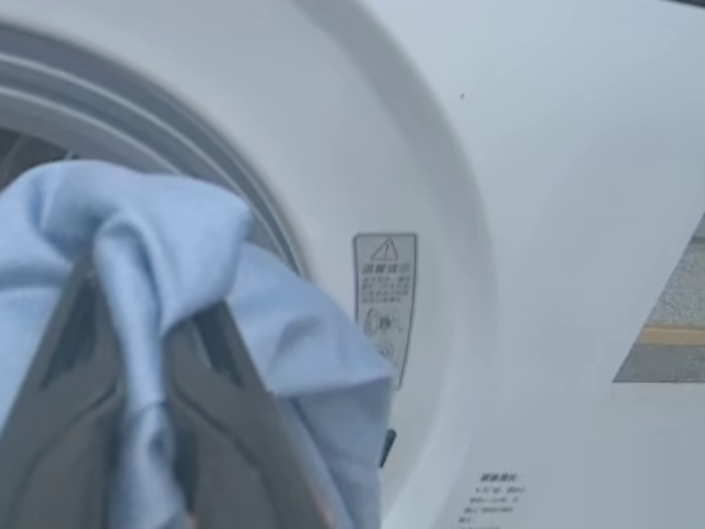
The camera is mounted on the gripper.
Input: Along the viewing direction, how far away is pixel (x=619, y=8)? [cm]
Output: 27.4 cm
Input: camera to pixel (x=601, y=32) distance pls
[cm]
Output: 27.8 cm
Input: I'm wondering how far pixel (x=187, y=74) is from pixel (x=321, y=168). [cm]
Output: 6.5 cm
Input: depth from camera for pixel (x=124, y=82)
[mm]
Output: 237 mm
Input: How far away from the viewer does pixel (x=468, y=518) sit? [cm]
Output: 43.3 cm
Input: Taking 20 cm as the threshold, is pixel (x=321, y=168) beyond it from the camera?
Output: yep
